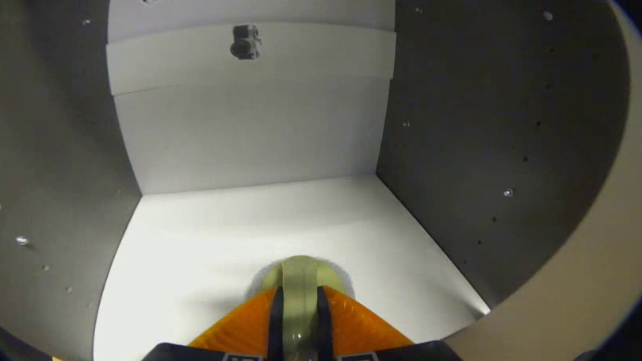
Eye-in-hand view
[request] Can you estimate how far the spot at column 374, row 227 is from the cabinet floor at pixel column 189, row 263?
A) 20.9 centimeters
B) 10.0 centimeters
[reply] A
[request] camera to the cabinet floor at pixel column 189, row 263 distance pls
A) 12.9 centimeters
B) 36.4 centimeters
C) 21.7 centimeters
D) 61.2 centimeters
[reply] C
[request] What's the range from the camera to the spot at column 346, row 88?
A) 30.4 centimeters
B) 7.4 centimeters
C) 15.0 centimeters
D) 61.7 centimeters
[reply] A
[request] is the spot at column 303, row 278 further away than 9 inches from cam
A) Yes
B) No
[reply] B
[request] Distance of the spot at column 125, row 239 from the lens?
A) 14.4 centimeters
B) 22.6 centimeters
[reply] B
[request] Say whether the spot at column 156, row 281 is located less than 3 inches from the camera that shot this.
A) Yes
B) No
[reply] B
